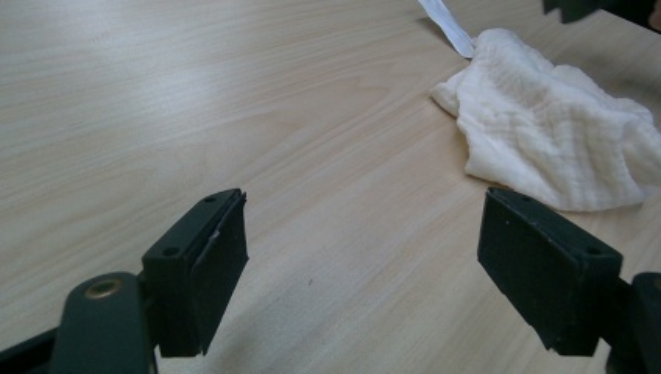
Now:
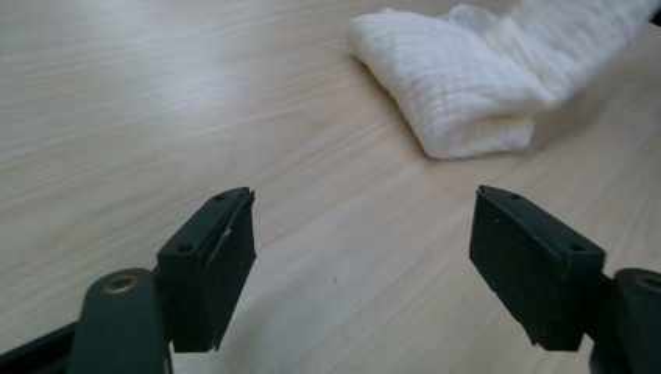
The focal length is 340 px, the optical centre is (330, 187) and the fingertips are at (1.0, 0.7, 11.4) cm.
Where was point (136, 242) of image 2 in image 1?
[102, 252]
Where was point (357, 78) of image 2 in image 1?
[332, 77]
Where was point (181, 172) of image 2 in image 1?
[150, 178]
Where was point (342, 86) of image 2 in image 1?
[315, 86]
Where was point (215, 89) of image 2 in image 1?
[185, 92]
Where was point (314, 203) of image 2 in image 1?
[289, 204]
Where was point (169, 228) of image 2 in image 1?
[138, 235]
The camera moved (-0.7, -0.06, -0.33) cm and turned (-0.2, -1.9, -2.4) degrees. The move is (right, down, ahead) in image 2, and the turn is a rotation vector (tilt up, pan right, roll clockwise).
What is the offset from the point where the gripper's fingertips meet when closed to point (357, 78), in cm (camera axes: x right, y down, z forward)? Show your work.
In image 1: (332, 77)
Lens distortion: small
Without the rotation = (332, 77) rotated by (0.2, 1.9, 2.4) degrees = (348, 76)
Disparity in x = 348 - 357 = -9 px, too small to triangulate
Depth ~ 24.3 cm
Right of the camera = (x - centre x) * depth / focal length = (357 - 330) * 24.3 / 340 = 1.9 cm
Down from the camera = (y - centre y) * depth / focal length = (78 - 187) * 24.3 / 340 = -7.8 cm
Offset = (right, down, depth) - fingertips = (1.9, -7.8, 24.3) - (1.0, 0.7, 11.4) = (0.9, -8.5, 12.9) cm
Is that point where the fingertips would close? no
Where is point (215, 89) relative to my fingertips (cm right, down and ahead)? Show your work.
In image 1: (185, 92)
Lens distortion: small
Without the rotation = (185, 92) rotated by (0.2, 1.9, 2.4) degrees = (202, 86)
Disparity in x = 202 - 215 = -13 px
Pixels from centre = 202 - 330 = -128 px
Depth = (focal length * move right - pixels from centre * move ahead) / disparity = (340 * (-0.7) - (-128) * (-0.33)) / (-13) = (-238 - 42.24) / (-13) = -280.24 / (-13) = 21.6 cm
Right of the camera = (x - centre x) * depth / focal length = (215 - 330) * 21.6 / 340 = -7.3 cm
Down from the camera = (y - centre y) * depth / focal length = (89 - 187) * 21.6 / 340 = -6.2 cm
Offset = (right, down, depth) - fingertips = (-7.3, -6.2, 21.6) - (1.0, 0.7, 11.4) = (-8.3, -6.9, 10.2) cm
Is that point where the fingertips would close? no
